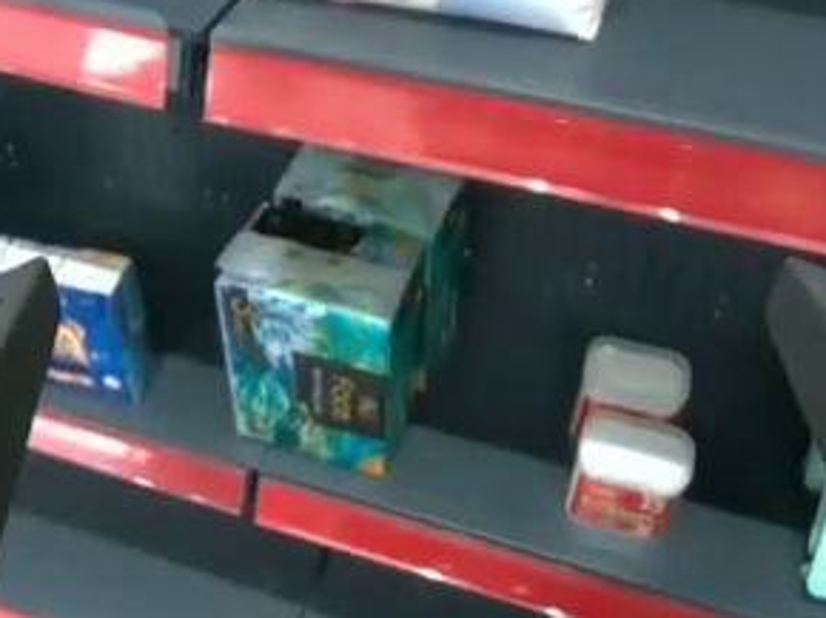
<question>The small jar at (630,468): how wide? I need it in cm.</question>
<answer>8.0 centimeters</answer>
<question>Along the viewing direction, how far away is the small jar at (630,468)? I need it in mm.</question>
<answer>683 millimeters</answer>
